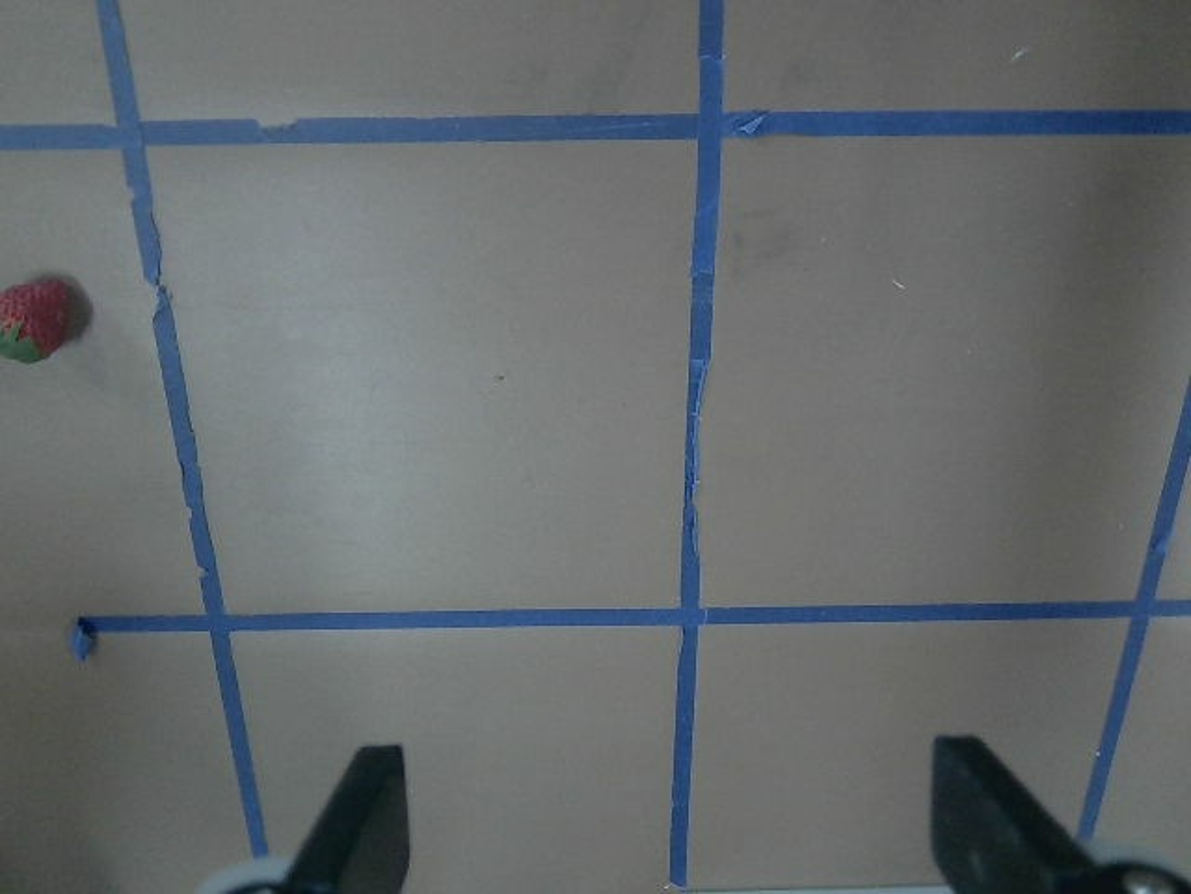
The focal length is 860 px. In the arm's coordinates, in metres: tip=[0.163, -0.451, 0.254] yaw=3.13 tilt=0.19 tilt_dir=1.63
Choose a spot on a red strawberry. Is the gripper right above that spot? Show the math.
Red strawberry: at (34, 308)
Spot straight below the gripper: (619, 413)
Offset right in the picture ≈ -0.248 m
Offset up in the picture ≈ 0.060 m
Picture right, in the arm's axes = (cos(yaw), sin(yaw)) = (cos(3.13), sin(3.13)) = (-1.000, 0.012)
Picture up, in the arm's axes = (-sin(yaw), cos(yaw)) = (-0.012, -1.000)
Move = offset right × picture right + offset up × picture up = -0.248 × (-1.000, 0.012) + 0.060 × (-0.012, -1.000) = (0.247, -0.063) m
Target = tip + move = (0.163, -0.451) + (0.247, -0.063) = (0.410, -0.514) m
Distance to move = √(0.247² + (-0.063)²) = 0.255 m
Lined up (within 0.02 m)? 0.255 ≥ 0.02, so no
